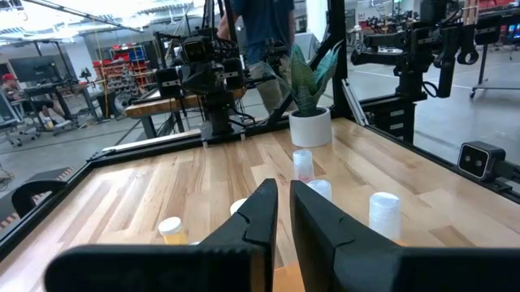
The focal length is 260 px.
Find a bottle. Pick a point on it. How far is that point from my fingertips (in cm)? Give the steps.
Where the fingertips would meet: pixel (286, 194), depth ≈ 11.0 cm
Bottle: pixel (171, 226), depth ≈ 31.3 cm
Forward = object depth − fingertip depth = 31.3 − 11.0 = 20.3 cm
Right of the fingertips ≈ -11.8 cm
Down from the fingertips ≈ 7.4 cm
Distance = √(forward² + right² + down²) = √(20.3² + (-11.8)² + 7.4²) = 24.6 cm
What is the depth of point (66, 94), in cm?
450.6
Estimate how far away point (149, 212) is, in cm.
47.4
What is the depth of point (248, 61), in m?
1.58
